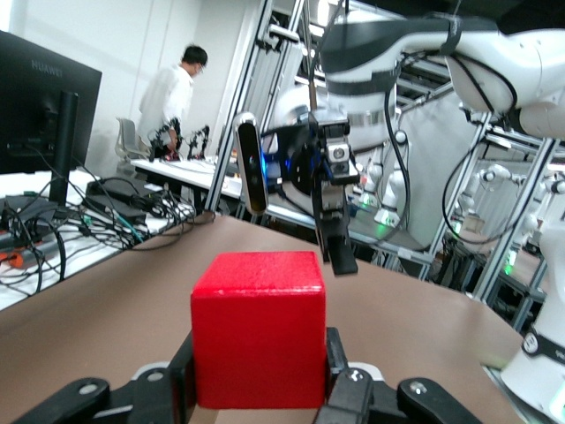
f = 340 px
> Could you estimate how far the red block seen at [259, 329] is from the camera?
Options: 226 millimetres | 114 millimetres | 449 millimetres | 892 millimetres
114 millimetres
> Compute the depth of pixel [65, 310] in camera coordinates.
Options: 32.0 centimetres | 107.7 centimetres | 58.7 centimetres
58.7 centimetres
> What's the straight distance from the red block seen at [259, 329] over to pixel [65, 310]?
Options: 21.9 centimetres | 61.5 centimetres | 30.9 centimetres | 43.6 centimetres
61.5 centimetres
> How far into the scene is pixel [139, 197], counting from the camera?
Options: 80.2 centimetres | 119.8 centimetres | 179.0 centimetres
119.8 centimetres
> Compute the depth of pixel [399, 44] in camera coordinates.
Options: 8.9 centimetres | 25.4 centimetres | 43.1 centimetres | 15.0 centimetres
43.1 centimetres
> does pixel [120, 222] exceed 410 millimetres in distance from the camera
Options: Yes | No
Yes
